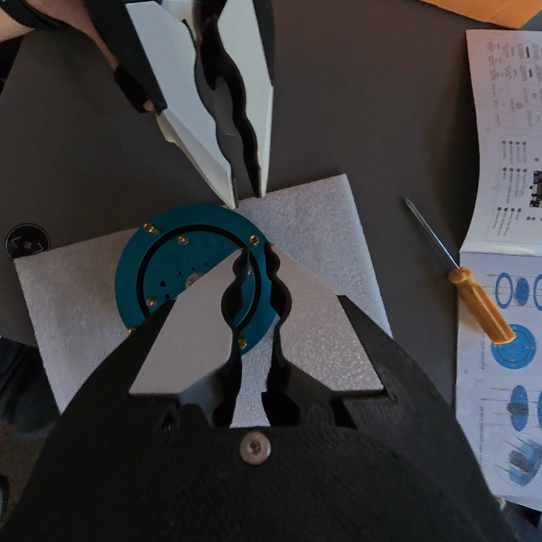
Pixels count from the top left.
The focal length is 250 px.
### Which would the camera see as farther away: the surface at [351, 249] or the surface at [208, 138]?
the surface at [351, 249]

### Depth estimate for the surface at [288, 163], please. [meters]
0.223 meters

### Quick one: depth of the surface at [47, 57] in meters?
0.204 meters

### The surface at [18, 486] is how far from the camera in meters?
0.830 meters

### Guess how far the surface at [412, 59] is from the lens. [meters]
0.237 meters

